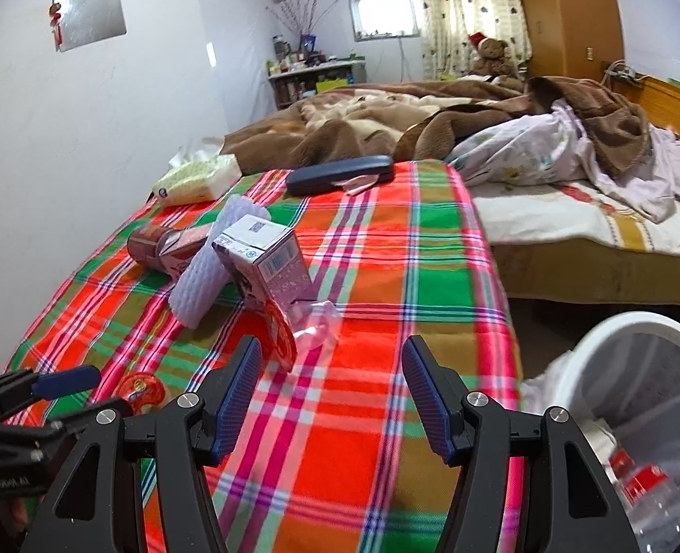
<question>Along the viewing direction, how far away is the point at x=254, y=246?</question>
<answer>17.4 cm</answer>
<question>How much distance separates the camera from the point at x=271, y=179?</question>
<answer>43.9 cm</answer>
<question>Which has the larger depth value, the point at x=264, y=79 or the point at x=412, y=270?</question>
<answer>The point at x=264, y=79</answer>
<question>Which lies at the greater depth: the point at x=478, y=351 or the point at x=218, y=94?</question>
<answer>The point at x=218, y=94</answer>
